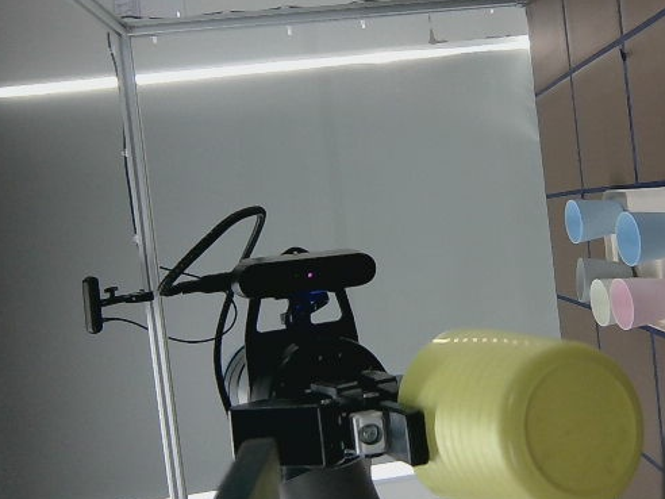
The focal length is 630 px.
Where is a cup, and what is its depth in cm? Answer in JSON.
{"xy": [648, 237], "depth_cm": 85.1}
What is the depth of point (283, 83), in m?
2.331
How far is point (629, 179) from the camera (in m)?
1.049
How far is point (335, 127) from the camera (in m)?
2.355
